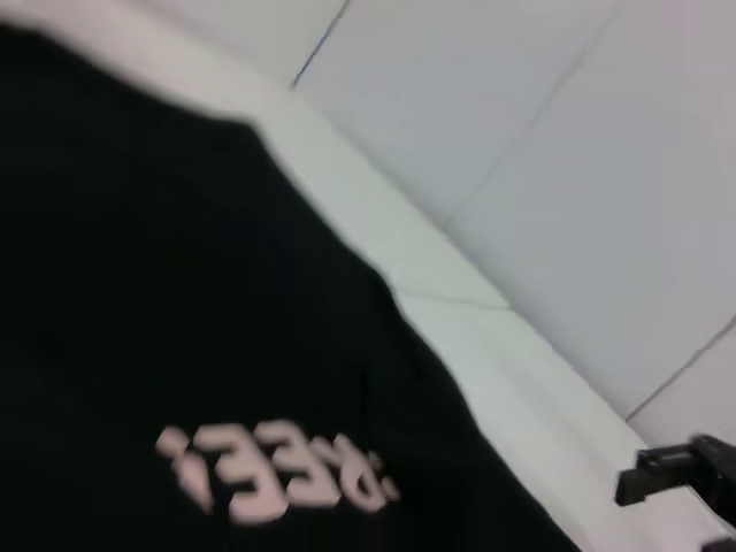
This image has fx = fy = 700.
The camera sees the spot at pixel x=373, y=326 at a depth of 53.7 cm.
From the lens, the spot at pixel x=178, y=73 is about 79.8 cm away.
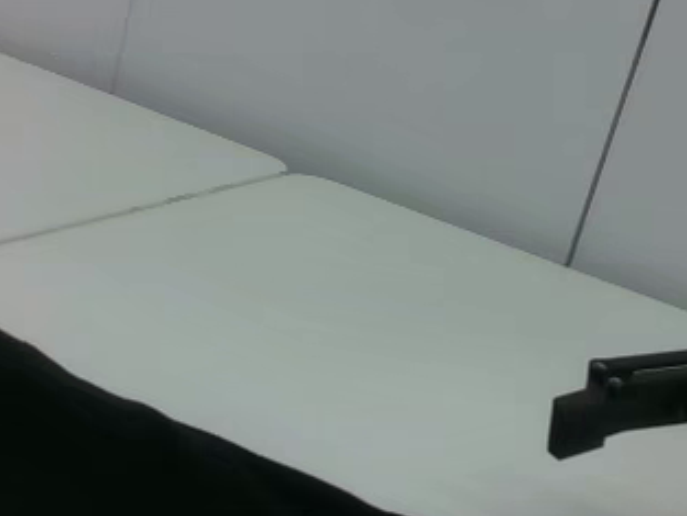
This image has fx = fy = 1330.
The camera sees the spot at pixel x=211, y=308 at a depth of 59.7 cm.
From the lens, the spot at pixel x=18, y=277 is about 57.6 cm away.
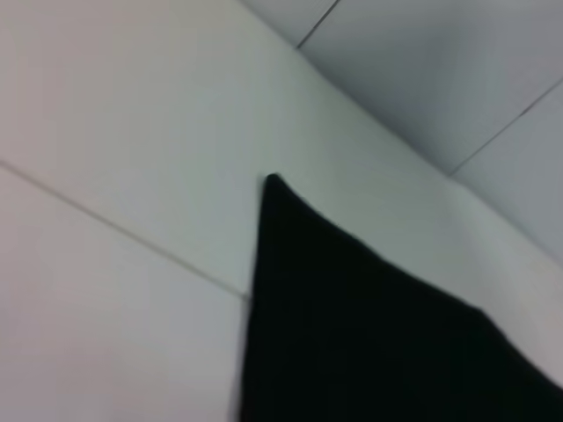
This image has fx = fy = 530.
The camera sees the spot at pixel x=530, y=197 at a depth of 93.5 cm.
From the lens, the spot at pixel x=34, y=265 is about 24.4 cm away.
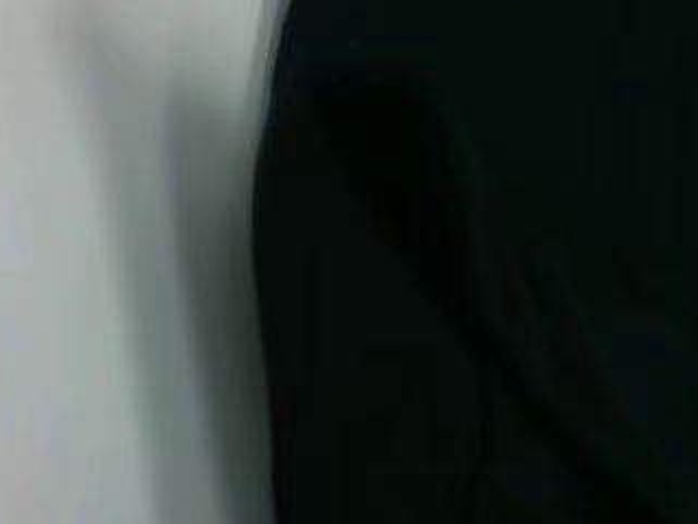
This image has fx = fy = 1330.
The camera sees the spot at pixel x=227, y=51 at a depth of 24.3 cm.
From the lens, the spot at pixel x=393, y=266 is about 24.9 cm away.
